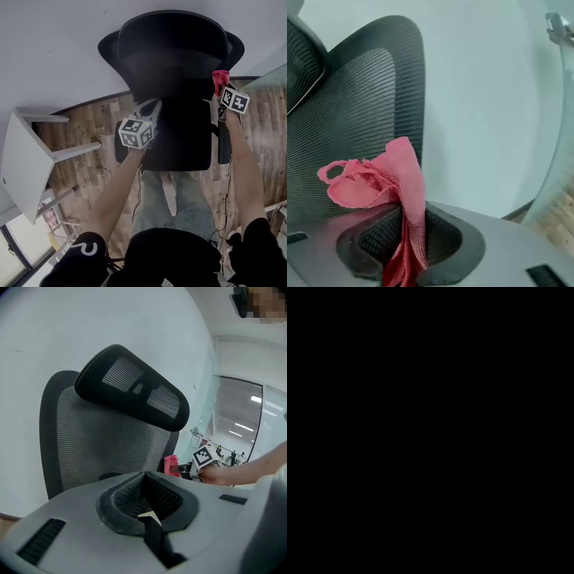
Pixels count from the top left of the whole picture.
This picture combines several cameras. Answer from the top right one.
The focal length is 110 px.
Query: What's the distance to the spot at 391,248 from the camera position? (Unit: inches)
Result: The camera is 2.8 inches from the spot at 391,248.
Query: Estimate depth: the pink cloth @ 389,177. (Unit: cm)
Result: About 9.5 centimetres.
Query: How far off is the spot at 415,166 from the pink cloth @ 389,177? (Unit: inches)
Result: 1.0 inches or so.
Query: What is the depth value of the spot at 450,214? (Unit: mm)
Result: The camera is 71 millimetres from the spot at 450,214.
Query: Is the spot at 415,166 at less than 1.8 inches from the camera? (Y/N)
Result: N
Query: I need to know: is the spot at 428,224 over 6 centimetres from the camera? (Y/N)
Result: Y
